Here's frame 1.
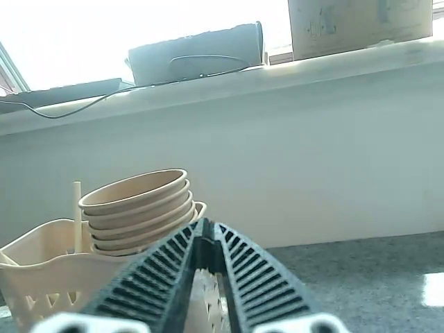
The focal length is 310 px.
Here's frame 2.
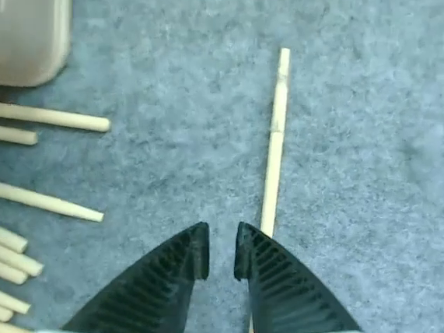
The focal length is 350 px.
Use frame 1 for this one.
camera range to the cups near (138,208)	0.189 m
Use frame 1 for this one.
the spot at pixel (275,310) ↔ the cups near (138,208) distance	0.128 m
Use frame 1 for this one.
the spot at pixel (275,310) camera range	0.081 m
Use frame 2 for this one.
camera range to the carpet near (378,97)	0.155 m
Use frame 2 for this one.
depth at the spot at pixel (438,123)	0.155 m
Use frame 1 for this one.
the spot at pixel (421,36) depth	0.431 m
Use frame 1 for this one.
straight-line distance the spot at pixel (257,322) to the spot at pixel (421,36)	0.489 m
